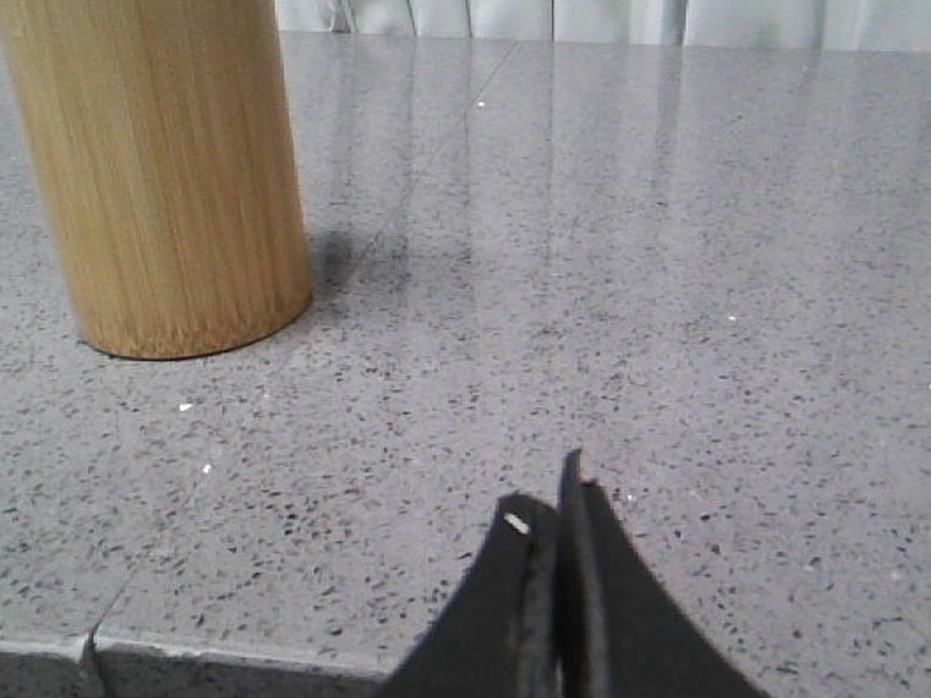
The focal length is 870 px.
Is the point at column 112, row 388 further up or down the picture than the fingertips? Up.
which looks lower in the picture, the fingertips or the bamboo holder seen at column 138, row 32 The fingertips.
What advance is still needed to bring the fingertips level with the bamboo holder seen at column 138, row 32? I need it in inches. ~6.0 inches.
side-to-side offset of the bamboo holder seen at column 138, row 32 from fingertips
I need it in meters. Left by 0.113 meters.
